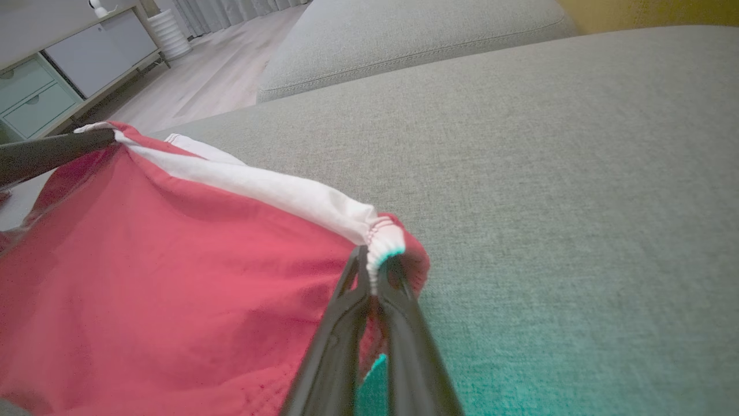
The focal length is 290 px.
Can you tell how far pixel (332, 152) is from the camera in millimeters? Return JSON. Answer: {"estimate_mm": 202}
How far from the camera would you say the garment at (144, 277) is in millimeters? Return JSON. Answer: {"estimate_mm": 148}
For this image, determine the depth of pixel (617, 395). [millimeters] Return JSON. Answer: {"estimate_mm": 89}
I'd like to know the distance between the garment at (144, 277) and pixel (157, 284). [millimeters] Return JSON. Answer: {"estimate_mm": 14}
Is it the case that pixel (344, 39) lies farther from the camera than pixel (458, 251)? Return JSON. Answer: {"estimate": true}
Please give distance of pixel (617, 395) from pixel (344, 39). [millimeters] Return JSON. Answer: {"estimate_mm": 557}
